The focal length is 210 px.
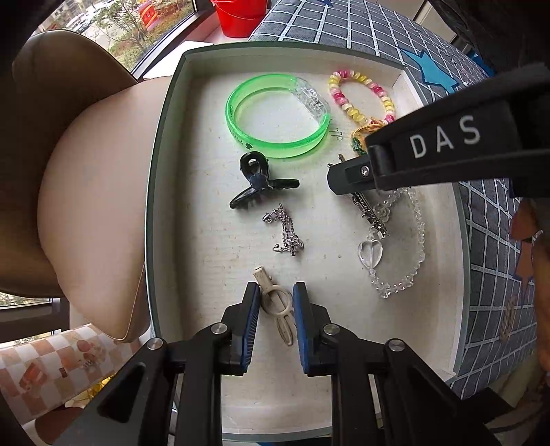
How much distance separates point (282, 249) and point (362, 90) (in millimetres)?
166

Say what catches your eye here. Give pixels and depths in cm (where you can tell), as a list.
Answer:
- tray (154, 213): 10.4 cm
- red bucket (240, 17)
- cream hair clip (276, 308): 12.6 cm
- clear bead bracelet (408, 254)

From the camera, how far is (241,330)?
7.6 centimetres

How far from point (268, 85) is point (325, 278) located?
155 millimetres

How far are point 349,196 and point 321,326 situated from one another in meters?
0.093

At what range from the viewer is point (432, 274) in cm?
13.9

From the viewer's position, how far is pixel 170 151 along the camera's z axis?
12.1 cm

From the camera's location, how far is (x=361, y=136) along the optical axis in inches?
5.39

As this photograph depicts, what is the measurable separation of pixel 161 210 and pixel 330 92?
6.37 inches

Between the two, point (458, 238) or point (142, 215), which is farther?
point (142, 215)

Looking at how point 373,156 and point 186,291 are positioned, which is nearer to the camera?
point 373,156

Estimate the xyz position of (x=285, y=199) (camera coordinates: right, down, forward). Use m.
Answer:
(0.005, -0.022, 0.136)

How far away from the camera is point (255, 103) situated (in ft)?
0.475

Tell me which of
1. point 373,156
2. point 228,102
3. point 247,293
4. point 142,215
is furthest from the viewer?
point 142,215

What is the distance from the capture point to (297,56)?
0.137 m

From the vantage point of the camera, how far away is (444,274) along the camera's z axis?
0.133 meters

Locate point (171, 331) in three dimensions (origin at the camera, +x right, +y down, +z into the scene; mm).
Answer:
(-63, 58, 106)

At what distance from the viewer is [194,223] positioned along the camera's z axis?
0.433 feet
